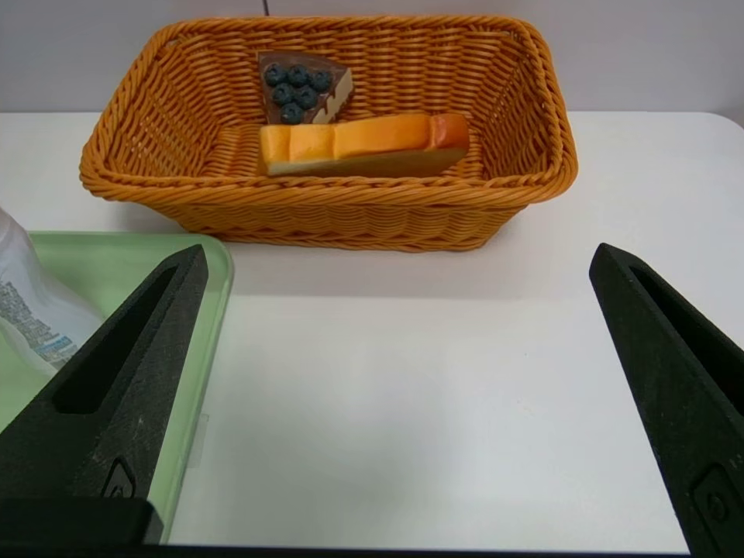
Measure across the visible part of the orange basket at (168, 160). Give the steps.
True span ≈ 29.5 cm
Opposite edges: (92, 134), (570, 134)
Apparent span = 570 − 92 = 478 px
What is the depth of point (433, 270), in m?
0.35
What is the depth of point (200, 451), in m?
0.28
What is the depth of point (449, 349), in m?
0.32
